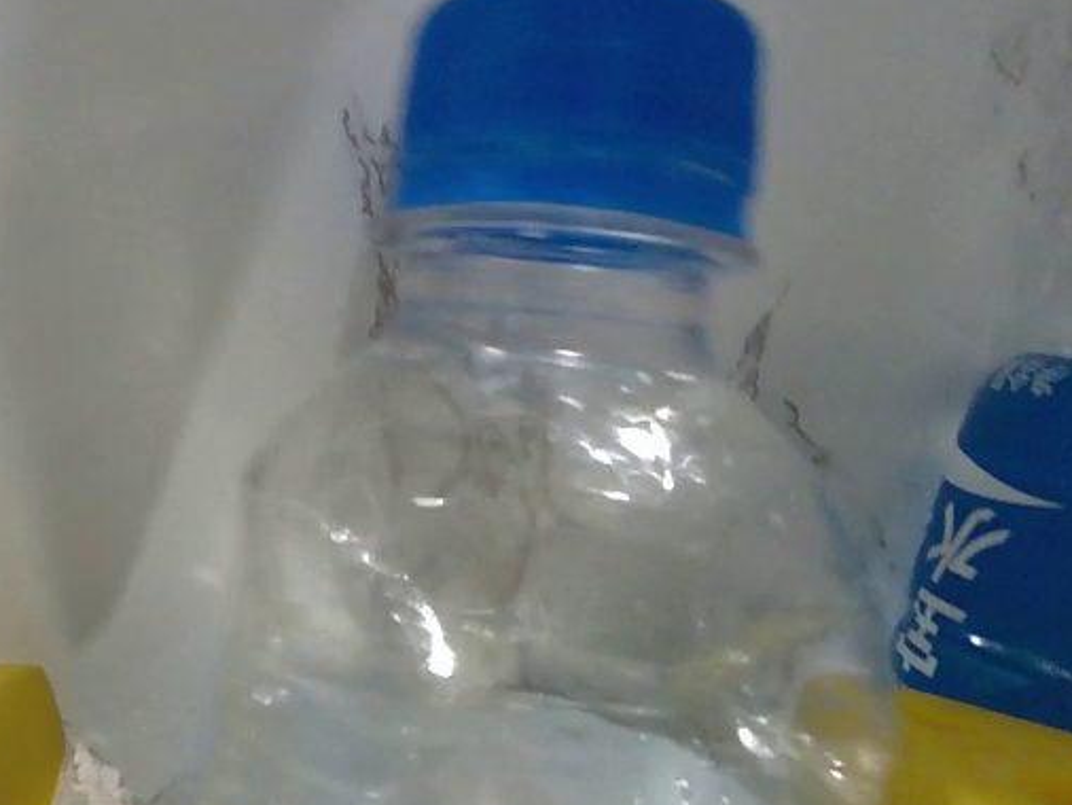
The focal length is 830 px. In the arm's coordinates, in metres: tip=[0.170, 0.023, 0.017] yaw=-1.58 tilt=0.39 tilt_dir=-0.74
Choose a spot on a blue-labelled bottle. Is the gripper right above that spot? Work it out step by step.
Blue-labelled bottle: at (1009, 541)
Where the gripper would land: (422, 710)
Error right in the picture ~ 0.062 m
Error up in the picture ~ 0.021 m
Picture right, in the arm's axes = (cos(yaw), sin(yaw)) = (cos(-1.58), sin(-1.58)) = (-0.009, -1.000)
Picture up, in the arm's axes = (-sin(yaw), cos(yaw)) = (1.000, -0.009)
Move = error right * picture right + error up * picture up = 0.062 * (-0.009, -1.000) + 0.021 * (1.000, -0.009) = (0.020, -0.062) m
New position = tip + move = (0.170, 0.023) + (0.020, -0.062) = (0.190, -0.039) m
Distance to move = sqrt(0.020**2 + (-0.062)**2) = 0.065 m
Lined up (within 0.02 m)? 0.065 >= 0.02, so no
